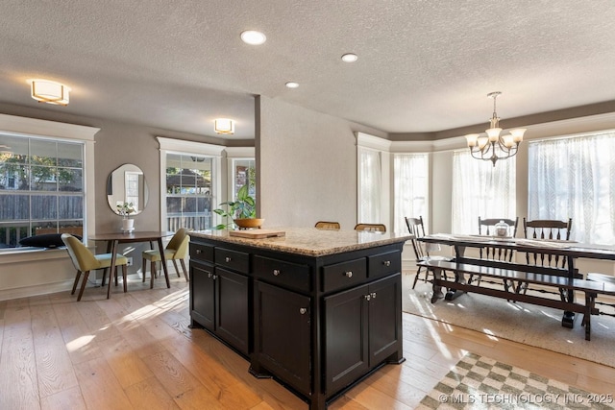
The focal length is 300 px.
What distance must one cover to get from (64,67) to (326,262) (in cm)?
304

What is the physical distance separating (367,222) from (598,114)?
333cm

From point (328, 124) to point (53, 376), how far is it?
3905 mm

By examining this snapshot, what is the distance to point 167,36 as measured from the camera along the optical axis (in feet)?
7.44

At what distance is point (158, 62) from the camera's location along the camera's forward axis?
8.87ft

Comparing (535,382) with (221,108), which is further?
(221,108)

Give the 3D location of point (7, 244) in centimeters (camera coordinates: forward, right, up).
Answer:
(396, -394, -52)

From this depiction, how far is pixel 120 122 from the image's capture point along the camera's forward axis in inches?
185

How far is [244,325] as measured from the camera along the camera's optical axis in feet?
7.19

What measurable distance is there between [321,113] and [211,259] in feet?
8.77

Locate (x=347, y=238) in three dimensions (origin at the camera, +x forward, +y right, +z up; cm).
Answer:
(219, 29, -24)

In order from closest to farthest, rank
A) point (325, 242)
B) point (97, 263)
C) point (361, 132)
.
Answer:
point (325, 242)
point (97, 263)
point (361, 132)

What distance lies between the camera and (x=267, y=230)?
8.25ft

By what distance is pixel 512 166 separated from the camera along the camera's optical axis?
15.3 feet

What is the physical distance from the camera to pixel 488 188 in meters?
4.88

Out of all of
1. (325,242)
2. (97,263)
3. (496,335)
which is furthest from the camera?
(97,263)

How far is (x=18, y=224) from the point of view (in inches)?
158

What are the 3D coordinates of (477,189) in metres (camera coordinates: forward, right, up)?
(5.02, 2.82, 0.26)

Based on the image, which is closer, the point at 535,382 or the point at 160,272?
the point at 535,382

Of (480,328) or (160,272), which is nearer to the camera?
(480,328)

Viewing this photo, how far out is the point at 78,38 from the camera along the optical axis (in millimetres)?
2297

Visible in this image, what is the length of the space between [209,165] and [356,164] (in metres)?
2.88

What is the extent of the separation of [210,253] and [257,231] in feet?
1.64
